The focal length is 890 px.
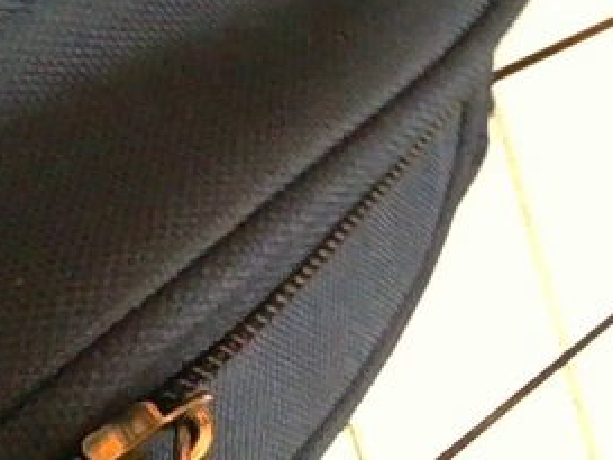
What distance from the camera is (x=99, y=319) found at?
2.99 inches

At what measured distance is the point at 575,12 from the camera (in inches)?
13.24

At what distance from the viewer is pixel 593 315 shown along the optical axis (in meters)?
0.335

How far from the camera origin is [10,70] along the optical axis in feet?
0.275

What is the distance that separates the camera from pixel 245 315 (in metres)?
0.088

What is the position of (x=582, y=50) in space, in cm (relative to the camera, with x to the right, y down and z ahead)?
(9.8, -6.5, 33.9)

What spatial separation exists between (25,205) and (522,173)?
250mm

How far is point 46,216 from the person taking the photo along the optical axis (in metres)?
0.080

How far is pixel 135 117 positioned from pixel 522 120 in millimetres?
241

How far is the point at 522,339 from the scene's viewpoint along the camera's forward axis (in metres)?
0.306

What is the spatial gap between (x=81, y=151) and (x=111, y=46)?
1.3 centimetres

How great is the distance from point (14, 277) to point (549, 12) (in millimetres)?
284

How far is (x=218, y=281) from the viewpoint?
0.271 ft

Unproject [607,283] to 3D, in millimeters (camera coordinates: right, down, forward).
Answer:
(106, 19, 341)

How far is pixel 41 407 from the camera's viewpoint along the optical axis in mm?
72

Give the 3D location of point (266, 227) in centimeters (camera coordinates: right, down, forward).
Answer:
(-0.4, 0.0, 8.7)

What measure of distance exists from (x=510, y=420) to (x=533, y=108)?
104 mm

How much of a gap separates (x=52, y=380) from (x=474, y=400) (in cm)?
23.1
